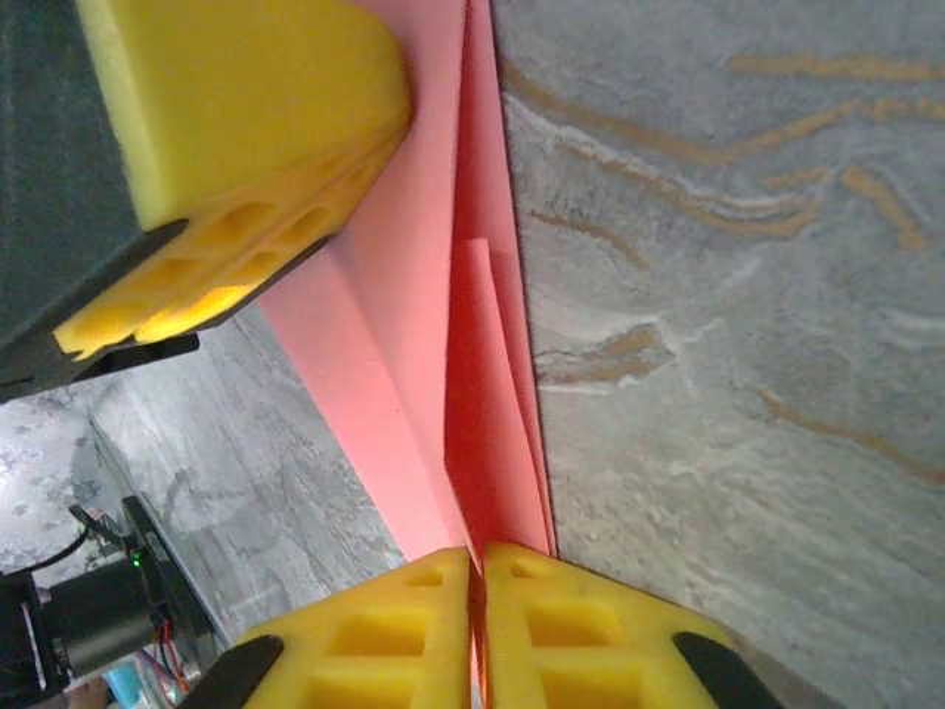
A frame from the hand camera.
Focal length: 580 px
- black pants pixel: Not in frame
- folded layers position in the image: (430, 340)
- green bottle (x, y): No green bottle visible
